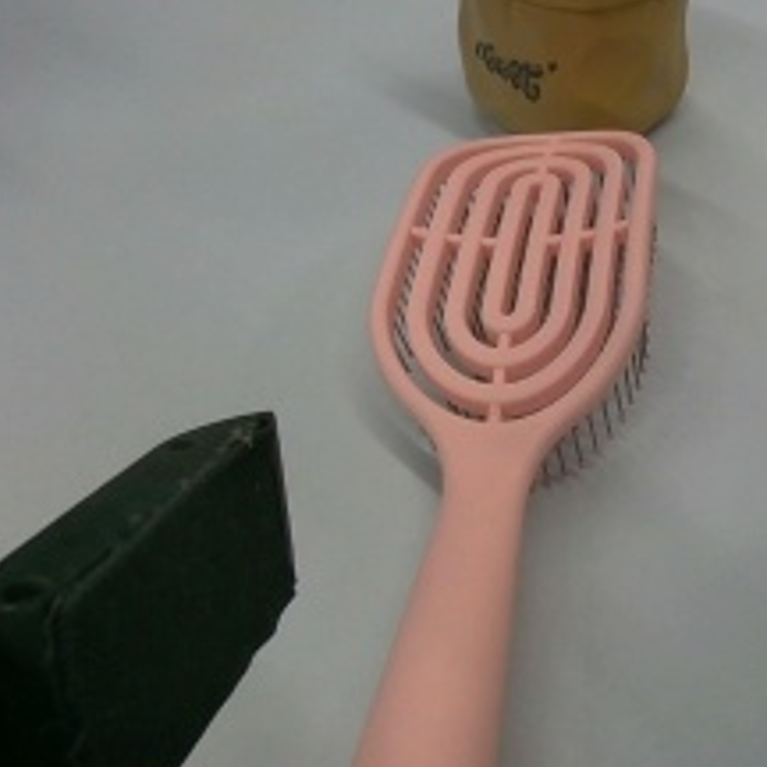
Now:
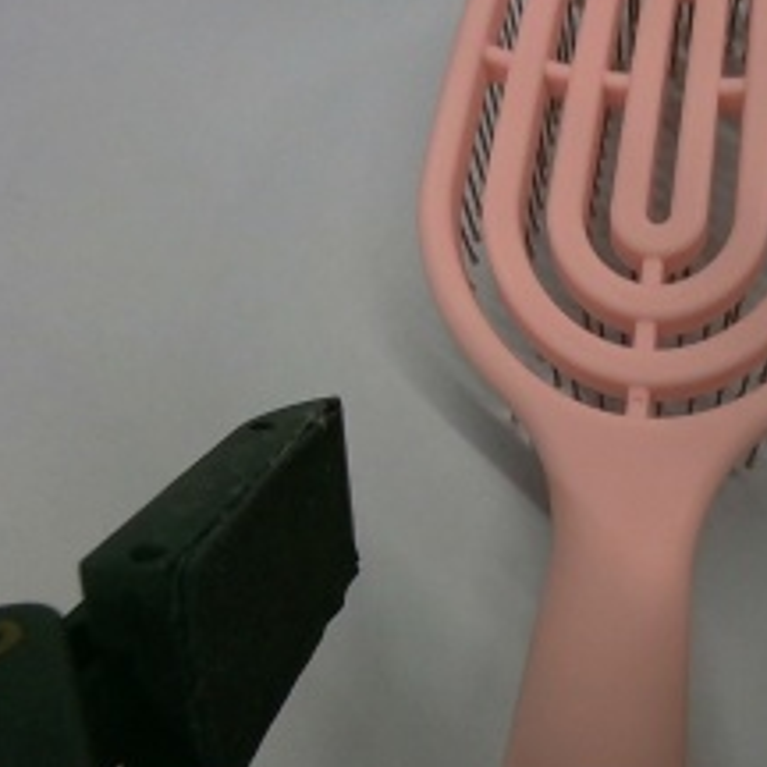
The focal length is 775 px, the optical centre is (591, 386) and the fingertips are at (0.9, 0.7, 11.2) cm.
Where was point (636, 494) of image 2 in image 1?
[489, 464]
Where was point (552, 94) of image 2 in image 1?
[451, 251]
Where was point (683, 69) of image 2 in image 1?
[528, 233]
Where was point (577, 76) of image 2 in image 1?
[465, 240]
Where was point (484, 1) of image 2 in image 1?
[413, 204]
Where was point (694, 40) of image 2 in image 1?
[535, 217]
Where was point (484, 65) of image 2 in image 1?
[411, 237]
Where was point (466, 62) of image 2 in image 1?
[400, 235]
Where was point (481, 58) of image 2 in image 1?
[409, 233]
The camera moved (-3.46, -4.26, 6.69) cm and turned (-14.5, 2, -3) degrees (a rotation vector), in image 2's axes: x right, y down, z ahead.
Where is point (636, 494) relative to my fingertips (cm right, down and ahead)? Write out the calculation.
In image 1: (489, 464)
Lens distortion: small
With the camera's turn undone = (489, 464) rotated by (14.5, -2, 3) degrees = (462, 260)
Shift in y = 260 - 494 = -234 px
Pixels from centre = 260 - 386 = -126 px
Depth = (focal length * move down - pixels from centre * move ahead) / shift = (775 * (-4.26) - (-126) * 6.69) / (-234) = (-3301.5 - (-842.94)) / (-234) = -2458.56 / (-234) = 10.5 cm
Right of the camera = (x - centre x) * depth / focal length = (636 - 591) * 10.5 / 775 = 0.6 cm
Down from the camera = (y - centre y) * depth / focal length = (494 - 386) * 10.5 / 775 = 1.5 cm
From the fingertips = (right, down, depth) - fingertips = (0.6, 1.5, 10.5) - (0.9, 0.7, 11.2) = (-0.3, 0.8, -0.7) cm
If I closed now, would that point be between the fingertips? yes
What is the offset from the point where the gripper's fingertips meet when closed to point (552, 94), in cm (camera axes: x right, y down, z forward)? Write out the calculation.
In image 1: (451, 251)
Lens distortion: small
With the camera's turn undone = (451, 251) rotated by (14.5, -2, 3) degrees = (423, 24)
Shift in x = 423 - 552 = -129 px
Pixels from centre = 423 - 591 = -168 px
Depth = (focal length * move right - pixels from centre * move ahead) / shift = (775 * (-3.46) - (-168) * 6.69) / (-129) = (-2681.5 - (-1123.92)) / (-129) = -1557.58 / (-129) = 12.1 cm
Right of the camera = (x - centre x) * depth / focal length = (552 - 591) * 12.1 / 775 = -0.6 cm
Down from the camera = (y - centre y) * depth / focal length = (94 - 386) * 12.1 / 775 = -4.6 cm
From the fingertips = (right, down, depth) - fingertips = (-0.6, -4.6, 12.1) - (0.9, 0.7, 11.2) = (-1.5, -5.3, 0.9) cm
If I closed now, would that point be between the fingertips? no
